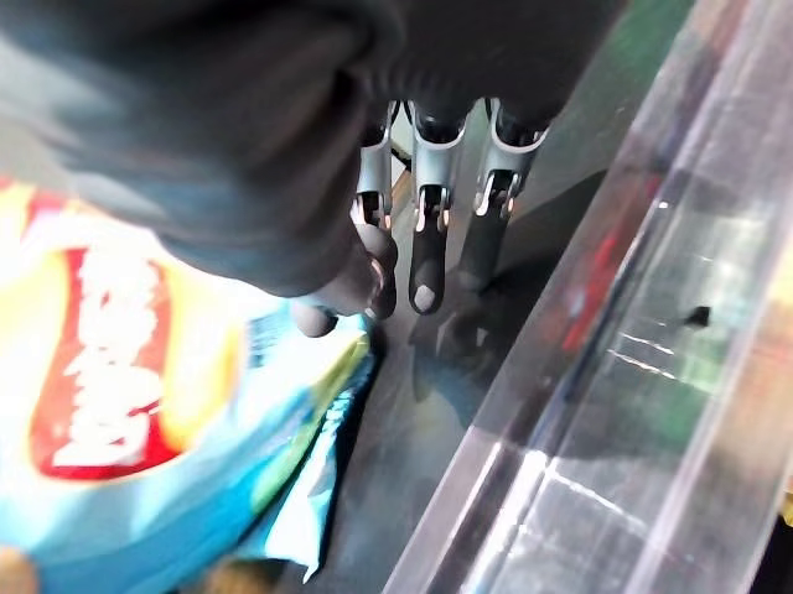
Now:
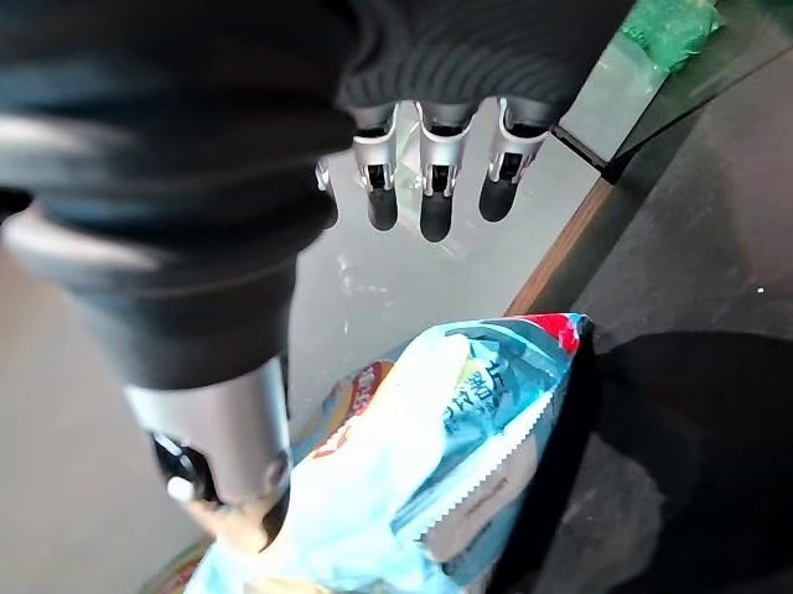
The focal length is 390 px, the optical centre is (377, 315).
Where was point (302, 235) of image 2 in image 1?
on the gripper
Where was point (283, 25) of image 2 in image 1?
on the gripper
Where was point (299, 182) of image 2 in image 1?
on the gripper
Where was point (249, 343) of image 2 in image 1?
on the gripper
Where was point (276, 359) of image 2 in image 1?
on the gripper
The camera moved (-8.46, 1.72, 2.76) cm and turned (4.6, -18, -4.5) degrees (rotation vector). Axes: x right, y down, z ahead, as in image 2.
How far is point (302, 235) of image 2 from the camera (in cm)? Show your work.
Match in image 1: it moves with the camera, so can't triangulate
Estimated depth ≈ 6.1 cm
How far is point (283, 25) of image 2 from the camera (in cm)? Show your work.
Match in image 1: it moves with the camera, so can't triangulate
Estimated depth ≈ 4.5 cm
